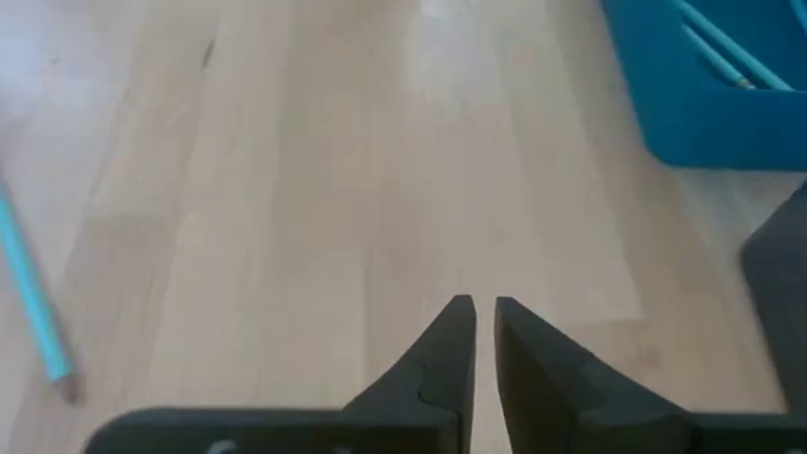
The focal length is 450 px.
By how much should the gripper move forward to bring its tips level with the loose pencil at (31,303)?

80 mm.

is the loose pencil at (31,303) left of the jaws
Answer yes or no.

Yes.

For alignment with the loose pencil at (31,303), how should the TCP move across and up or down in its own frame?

Left by 192 mm / down by 37 mm.

